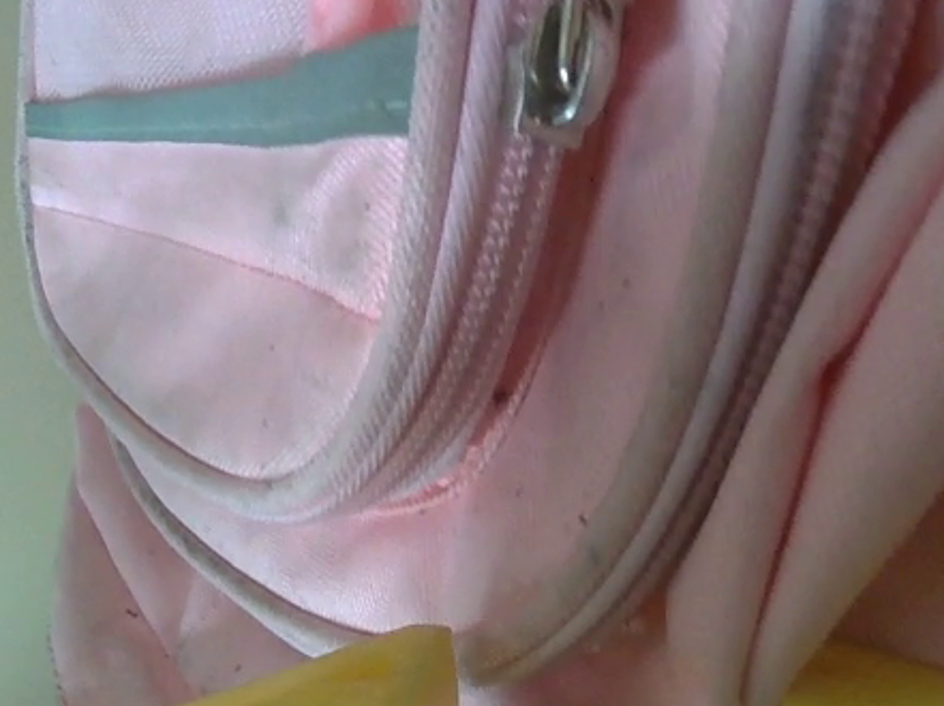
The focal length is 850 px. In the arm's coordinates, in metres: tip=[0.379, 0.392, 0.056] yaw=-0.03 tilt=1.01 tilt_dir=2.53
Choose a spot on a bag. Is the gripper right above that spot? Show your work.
Bag: pixel (566, 236)
Spot straight below the gripper: (591, 665)
Error right in the picture: about 0.005 m (as if seen from straight overhead; perspective puts the point's pixel left of the landing spot)
Error up in the picture: about 0.047 m
Picture right, in the arm's axes = (cos(yaw), sin(yaw)) = (cos(-0.03), sin(-0.03)) = (1.000, -0.030)
Picture up, in the arm's axes = (-sin(yaw), cos(yaw)) = (0.030, 1.000)
Move = error right * picture right + error up * picture up = 0.005 * (1.000, -0.030) + 0.047 * (0.030, 1.000) = (0.006, 0.047) m
Target = tip + move = (0.379, 0.392) + (0.006, 0.047) = (0.385, 0.439) m
Distance to move = sqrt(0.006^2 + 0.047^2) = 0.047 m
Lined up (within 0.02 m)? 0.047 >= 0.02, so no
